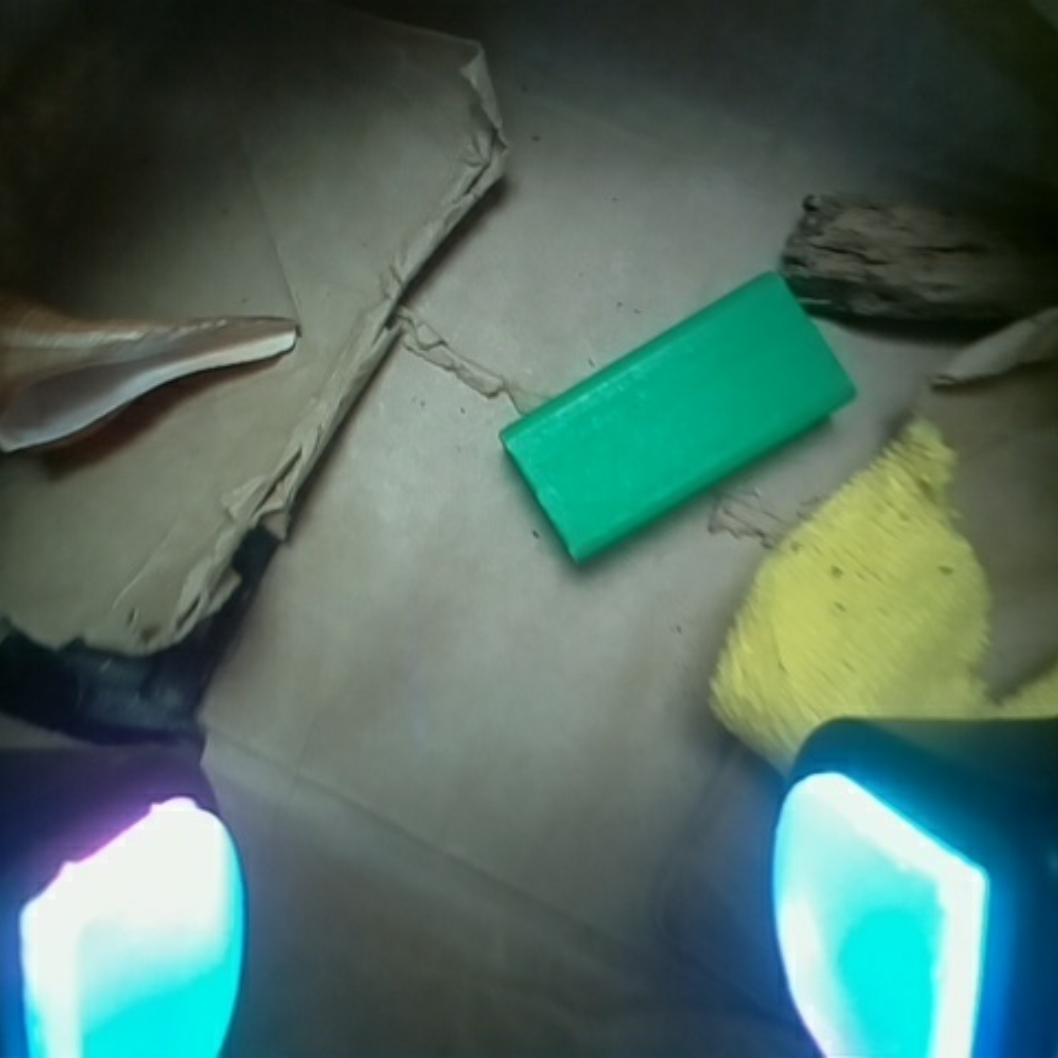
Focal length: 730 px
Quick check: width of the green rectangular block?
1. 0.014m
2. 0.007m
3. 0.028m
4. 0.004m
3
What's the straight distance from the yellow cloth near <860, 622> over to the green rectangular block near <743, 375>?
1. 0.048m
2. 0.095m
1
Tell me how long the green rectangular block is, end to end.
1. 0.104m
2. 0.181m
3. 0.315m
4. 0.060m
4
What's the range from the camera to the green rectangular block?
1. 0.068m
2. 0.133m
2
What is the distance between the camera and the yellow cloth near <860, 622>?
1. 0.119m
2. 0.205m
1
